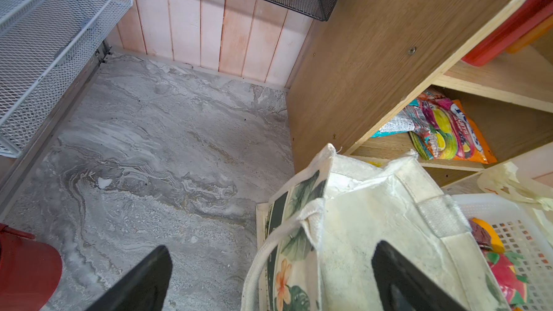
[request] If the camera had to face the cream tote seen at (366, 217) squarely, which way would it rotate, left or right?
[reply] right
[request] Which of the cream tote seen at (366, 217) or the multicoloured candy packet seen at (446, 129) sits with a smaller gap to the image's lower border?
[reply] the cream tote
